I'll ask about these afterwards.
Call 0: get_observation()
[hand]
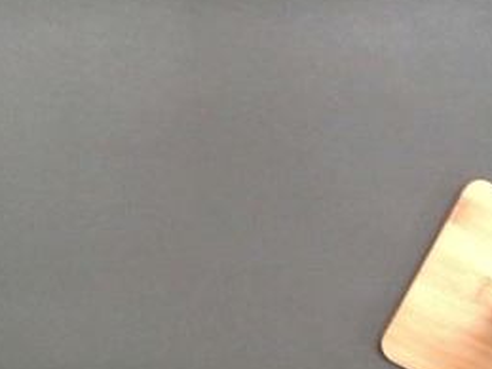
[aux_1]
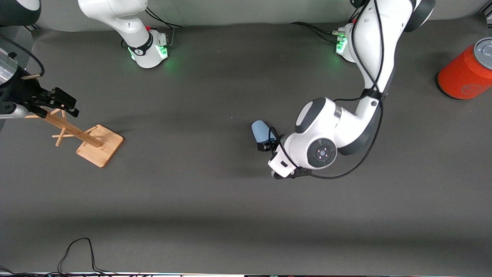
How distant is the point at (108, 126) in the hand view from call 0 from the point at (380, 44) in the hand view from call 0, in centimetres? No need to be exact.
23 centimeters.
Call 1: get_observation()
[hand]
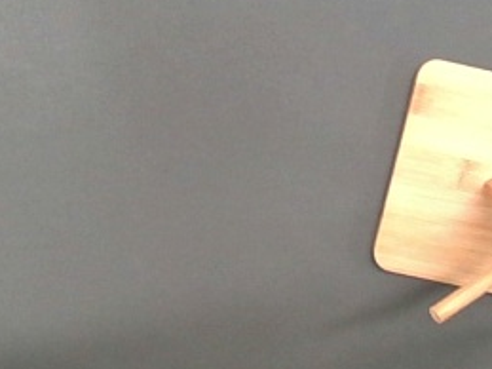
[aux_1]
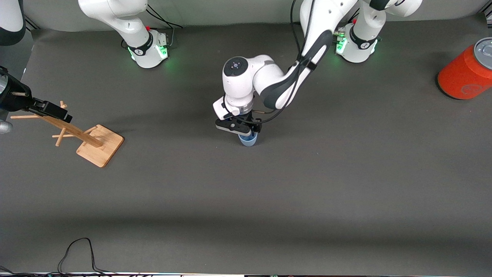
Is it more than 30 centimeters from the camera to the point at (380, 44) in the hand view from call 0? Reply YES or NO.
YES.
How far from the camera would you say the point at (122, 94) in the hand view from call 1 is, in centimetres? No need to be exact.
56 centimeters.
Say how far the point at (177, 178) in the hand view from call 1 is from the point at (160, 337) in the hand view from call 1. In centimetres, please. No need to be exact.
13 centimeters.
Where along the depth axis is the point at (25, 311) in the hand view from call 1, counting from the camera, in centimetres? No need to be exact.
59 centimeters.
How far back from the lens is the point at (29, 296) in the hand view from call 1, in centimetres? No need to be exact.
59 centimeters.
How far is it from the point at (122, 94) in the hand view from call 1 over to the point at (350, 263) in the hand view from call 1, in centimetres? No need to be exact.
22 centimeters.
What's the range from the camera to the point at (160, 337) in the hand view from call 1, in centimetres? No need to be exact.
59 centimeters.
